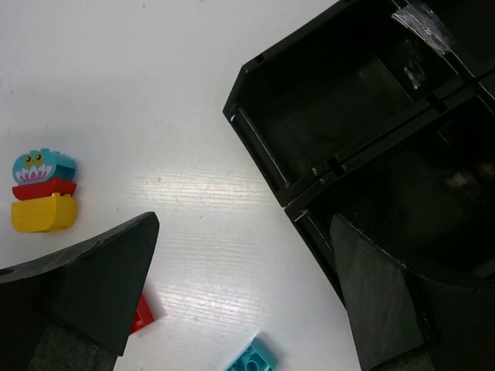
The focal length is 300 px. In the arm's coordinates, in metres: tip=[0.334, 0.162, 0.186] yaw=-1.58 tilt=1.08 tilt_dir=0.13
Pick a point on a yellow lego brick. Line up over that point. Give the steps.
Yellow lego brick: pixel (52, 212)
Going straight down, the gripper lands at: (290, 232)
Offset right in the picture ≈ -0.266 m
Offset up in the picture ≈ 0.021 m
Picture right, in the arm's axes = (cos(yaw), sin(yaw)) = (cos(-1.58), sin(-1.58)) = (-0.009, -1.000)
Picture up, in the arm's axes = (-sin(yaw), cos(yaw)) = (1.000, -0.009)
Move = offset right × picture right + offset up × picture up = -0.266 × (-0.009, -1.000) + 0.021 × (1.000, -0.009) = (0.023, 0.266) m
Goal = tip + move = (0.334, 0.162) + (0.023, 0.266) = (0.357, 0.428) m
Distance to move = √(0.023² + 0.266²) = 0.267 m
Lined up to begin with (within 0.02 m)? 0.267 ≥ 0.02, so no
